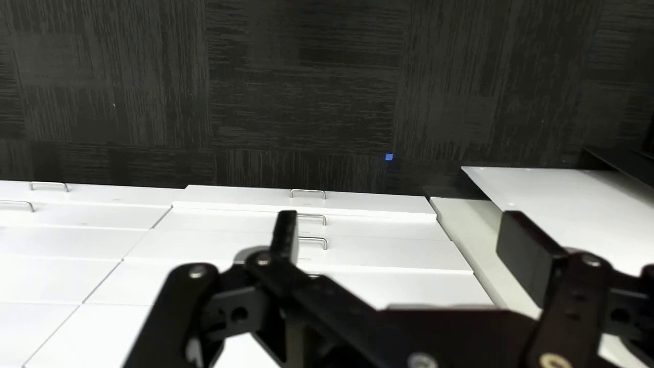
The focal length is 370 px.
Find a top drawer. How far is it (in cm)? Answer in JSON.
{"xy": [203, 197], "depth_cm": 114.1}
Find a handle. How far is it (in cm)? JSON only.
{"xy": [294, 190], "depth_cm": 122.0}
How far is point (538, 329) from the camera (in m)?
0.079
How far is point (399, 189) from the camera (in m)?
1.366
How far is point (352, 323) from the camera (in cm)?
8.2
